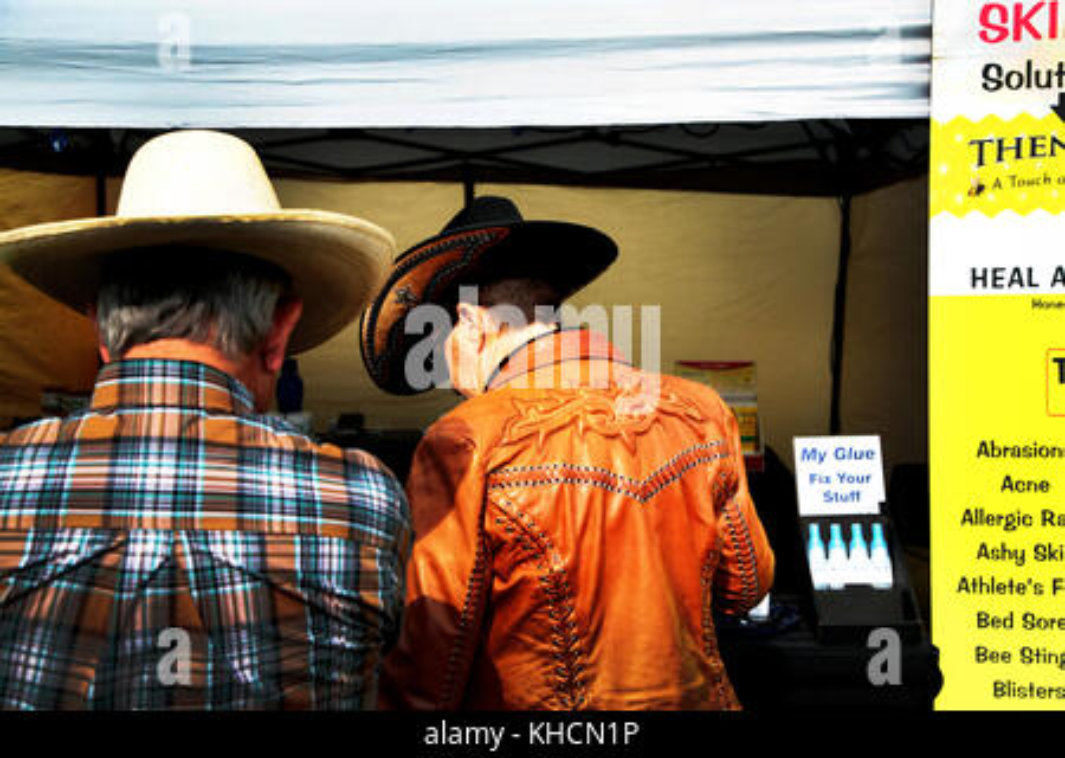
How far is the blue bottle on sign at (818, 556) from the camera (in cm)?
252.9
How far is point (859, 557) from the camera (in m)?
2.537
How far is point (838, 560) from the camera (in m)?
2.541
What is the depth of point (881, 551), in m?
2.531
